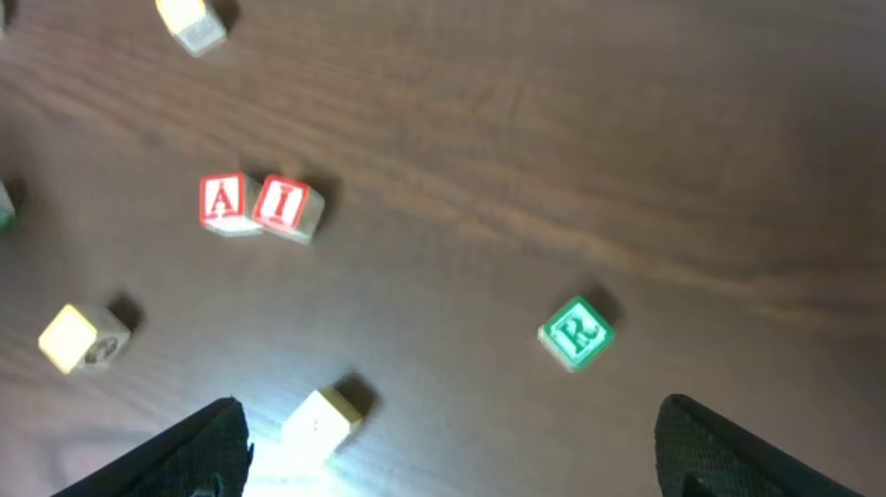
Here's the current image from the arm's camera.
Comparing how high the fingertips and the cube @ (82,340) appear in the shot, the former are lower.
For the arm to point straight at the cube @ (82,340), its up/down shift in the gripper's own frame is 0.104 metres down.
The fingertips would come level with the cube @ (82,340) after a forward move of 0.182 metres.
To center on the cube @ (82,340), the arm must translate left.
